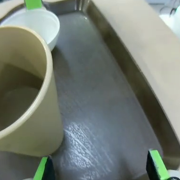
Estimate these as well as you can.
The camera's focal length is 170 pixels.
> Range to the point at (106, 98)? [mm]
269
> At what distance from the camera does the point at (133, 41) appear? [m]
0.339
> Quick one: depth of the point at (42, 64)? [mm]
131
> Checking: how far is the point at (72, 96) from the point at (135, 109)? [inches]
3.9
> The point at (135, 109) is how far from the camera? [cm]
26.2
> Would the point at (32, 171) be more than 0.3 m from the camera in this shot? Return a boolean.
False
